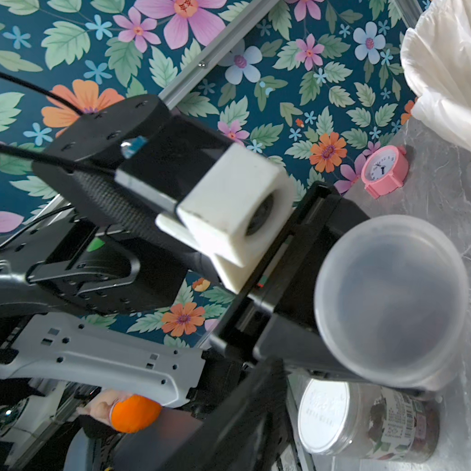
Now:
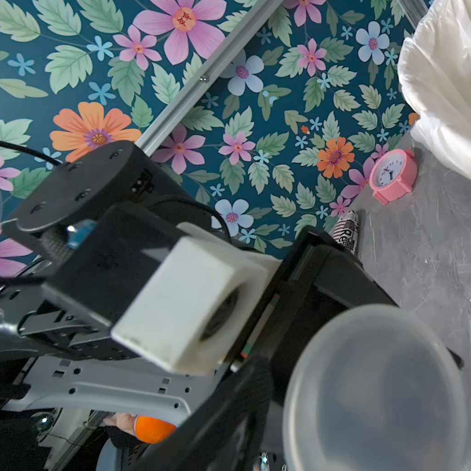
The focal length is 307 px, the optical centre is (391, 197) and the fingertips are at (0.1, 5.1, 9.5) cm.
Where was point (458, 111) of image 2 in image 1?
[453, 96]
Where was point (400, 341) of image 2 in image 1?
[415, 257]
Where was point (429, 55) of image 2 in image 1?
[429, 45]
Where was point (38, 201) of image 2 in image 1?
[67, 142]
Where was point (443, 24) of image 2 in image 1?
[443, 18]
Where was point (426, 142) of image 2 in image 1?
[426, 116]
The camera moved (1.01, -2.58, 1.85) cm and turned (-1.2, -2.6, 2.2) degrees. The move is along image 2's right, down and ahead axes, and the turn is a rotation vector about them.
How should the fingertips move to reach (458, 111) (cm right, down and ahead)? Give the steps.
In image 1: (453, 96)
Lens distortion: small, but non-square pixels can throw off triangulation
Estimated depth: about 26.2 cm
Right of the camera: about 5.7 cm
Down from the camera: about -6.8 cm
Offset = (right, down, depth) - fingertips = (5.7, -6.8, 26.2) - (0.1, 5.1, 9.5) = (5.6, -11.9, 16.7) cm
Between the fingers? no
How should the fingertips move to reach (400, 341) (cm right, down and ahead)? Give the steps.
In image 1: (415, 257)
Lens distortion: small
With the camera's turn undone = (415, 257) rotated by (1.2, 2.6, -2.2) degrees = (431, 249)
Disparity in y = 249 - 341 = -92 px
Pixels from centre = 249 - 197 = 52 px
Depth = (focal length * move down - pixels from centre * move ahead) / disparity = (307 * (-2.58) - 52 * 1.85) / (-92) = (-792.06 - 96.2) / (-92) = -888.26 / (-92) = 9.7 cm
Right of the camera: about 0.3 cm
Down from the camera: about 4.3 cm
Offset = (right, down, depth) - fingertips = (0.3, 4.3, 9.7) - (0.1, 5.1, 9.5) = (0.2, -0.8, 0.2) cm
Between the fingers? yes
